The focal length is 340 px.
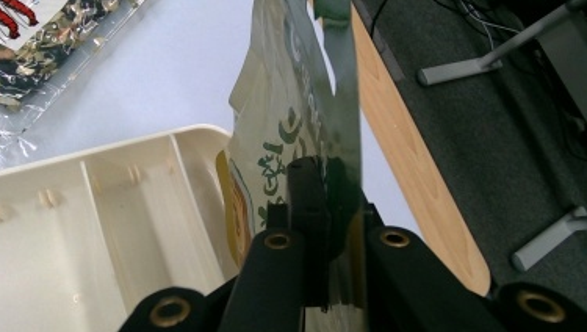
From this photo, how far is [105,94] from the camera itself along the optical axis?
0.800 feet

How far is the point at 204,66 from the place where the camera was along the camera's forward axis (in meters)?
0.280

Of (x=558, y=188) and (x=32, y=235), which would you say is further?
(x=558, y=188)

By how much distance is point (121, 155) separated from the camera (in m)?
0.199

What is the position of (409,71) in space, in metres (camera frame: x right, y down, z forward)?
(0.462, -0.378, 1.358)

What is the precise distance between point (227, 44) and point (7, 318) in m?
0.242

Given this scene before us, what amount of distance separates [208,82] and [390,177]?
0.186 m

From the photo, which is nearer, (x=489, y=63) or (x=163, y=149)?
(x=163, y=149)

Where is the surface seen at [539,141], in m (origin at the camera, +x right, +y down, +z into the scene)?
(1.107, -0.110, 1.541)

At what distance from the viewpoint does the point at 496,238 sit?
1.285m

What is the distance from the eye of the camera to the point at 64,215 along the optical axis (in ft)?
0.687

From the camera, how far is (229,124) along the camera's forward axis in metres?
0.274

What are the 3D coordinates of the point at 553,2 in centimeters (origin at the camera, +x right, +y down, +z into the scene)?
(119.4, -75.3, 156.5)

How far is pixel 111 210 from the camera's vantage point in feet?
0.720

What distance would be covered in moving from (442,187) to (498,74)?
1.503 metres

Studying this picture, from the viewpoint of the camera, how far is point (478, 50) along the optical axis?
1566mm

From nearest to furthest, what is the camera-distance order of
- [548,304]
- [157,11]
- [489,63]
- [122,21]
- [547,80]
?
[548,304] < [122,21] < [157,11] < [489,63] < [547,80]

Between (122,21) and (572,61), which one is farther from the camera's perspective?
(572,61)

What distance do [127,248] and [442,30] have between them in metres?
1.640

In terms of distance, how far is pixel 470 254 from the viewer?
357mm

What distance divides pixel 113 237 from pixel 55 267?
0.035 metres

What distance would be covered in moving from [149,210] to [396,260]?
7.98 inches

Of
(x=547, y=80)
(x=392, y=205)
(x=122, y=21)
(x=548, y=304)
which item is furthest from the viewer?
(x=547, y=80)
